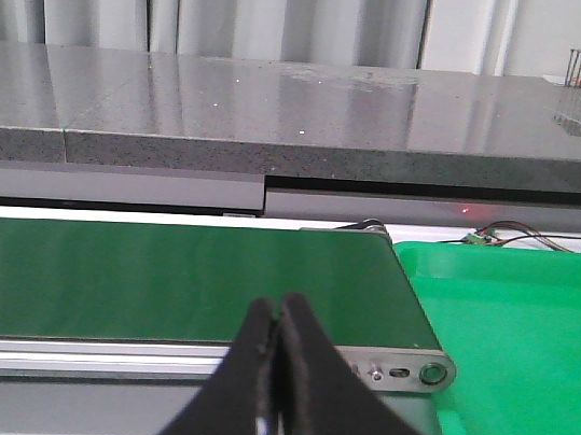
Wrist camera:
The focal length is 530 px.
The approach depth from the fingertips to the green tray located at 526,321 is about 30.3 cm.
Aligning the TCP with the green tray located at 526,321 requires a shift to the right.
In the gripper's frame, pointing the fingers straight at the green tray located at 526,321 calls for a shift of 21.7 cm to the right and 19.8 cm down.
